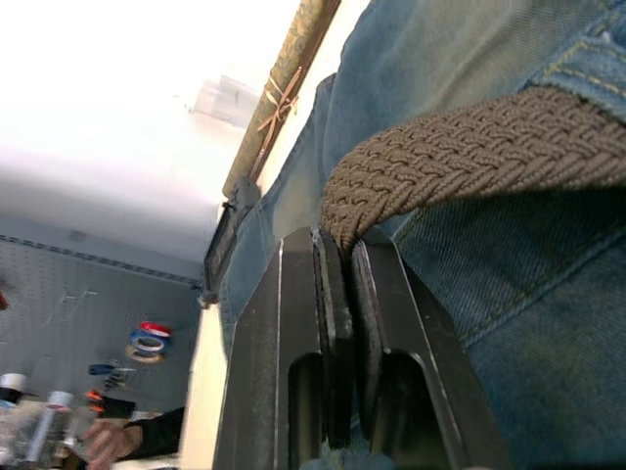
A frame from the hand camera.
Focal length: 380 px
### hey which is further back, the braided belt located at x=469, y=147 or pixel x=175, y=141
pixel x=175, y=141

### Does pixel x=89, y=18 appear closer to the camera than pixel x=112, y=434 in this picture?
yes

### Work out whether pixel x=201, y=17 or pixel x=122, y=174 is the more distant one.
pixel x=122, y=174

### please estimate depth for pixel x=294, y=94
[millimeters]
530mm

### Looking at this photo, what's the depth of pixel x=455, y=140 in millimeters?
73mm

